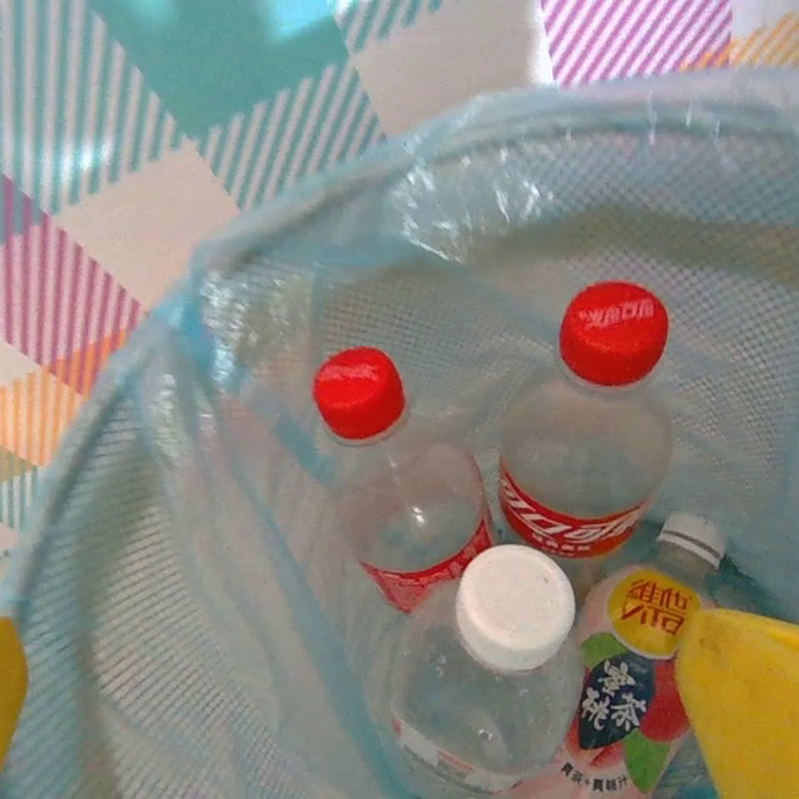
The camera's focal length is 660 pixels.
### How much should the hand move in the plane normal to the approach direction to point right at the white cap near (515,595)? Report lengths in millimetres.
Right by 47 millimetres, down by 56 millimetres.

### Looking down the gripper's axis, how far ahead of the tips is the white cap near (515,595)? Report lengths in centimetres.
7.1 centimetres.

